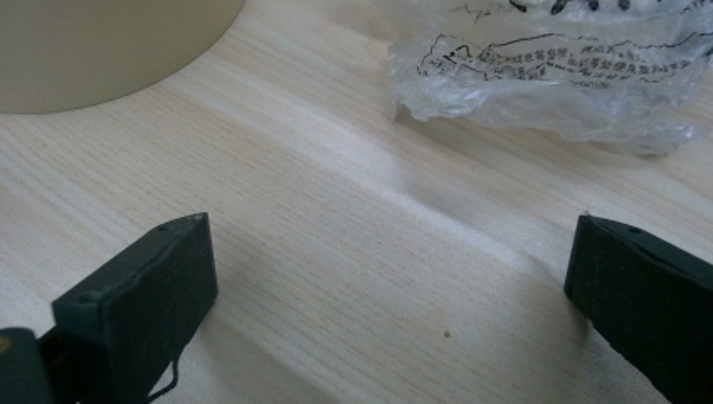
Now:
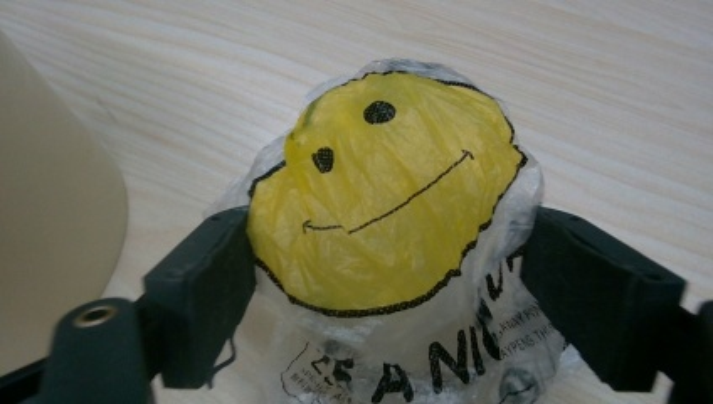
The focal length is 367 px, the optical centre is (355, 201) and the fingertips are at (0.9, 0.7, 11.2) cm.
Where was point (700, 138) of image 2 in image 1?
out of view
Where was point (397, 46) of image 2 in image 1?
out of view
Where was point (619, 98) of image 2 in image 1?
out of view
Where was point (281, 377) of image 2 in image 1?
[423, 60]
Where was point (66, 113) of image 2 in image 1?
out of view
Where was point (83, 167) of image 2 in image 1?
out of view
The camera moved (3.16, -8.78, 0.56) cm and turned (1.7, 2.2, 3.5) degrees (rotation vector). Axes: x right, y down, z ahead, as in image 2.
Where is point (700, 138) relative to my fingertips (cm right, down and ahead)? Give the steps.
In image 1: out of view, so can't triangulate
Depth ≈ 17.5 cm
Right of the camera = (x − centre x) × depth / focal length = (700 − 355) × 17.5 / 367 = 16.5 cm
Down from the camera = (y − centre y) × depth / focal length = (138 − 201) × 17.5 / 367 = -3.0 cm
From the fingertips = (right, down, depth) − fingertips = (16.5, -3.0, 17.5) − (0.9, 0.7, 11.2) = (15.6, -3.7, 6.3) cm
Is that point where the fingertips would close? no
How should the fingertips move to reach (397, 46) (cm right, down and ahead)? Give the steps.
In image 1: out of view, so can't triangulate
Depth ≈ 20.6 cm
Right of the camera = (x − centre x) × depth / focal length = (397 − 355) × 20.6 / 367 = 2.4 cm
Down from the camera = (y − centre y) × depth / focal length = (46 − 201) × 20.6 / 367 = -8.7 cm
From the fingertips = (right, down, depth) − fingertips = (2.4, -8.7, 20.6) − (0.9, 0.7, 11.2) = (1.5, -9.4, 9.4) cm
Is that point where the fingertips would close? no
